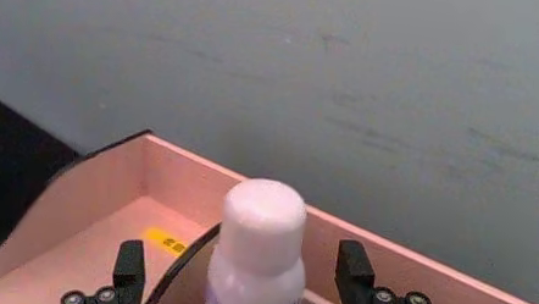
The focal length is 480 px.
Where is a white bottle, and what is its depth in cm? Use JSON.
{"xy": [254, 260], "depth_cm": 19.5}
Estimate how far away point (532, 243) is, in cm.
28.3
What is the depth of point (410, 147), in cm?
31.8
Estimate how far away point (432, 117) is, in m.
0.302
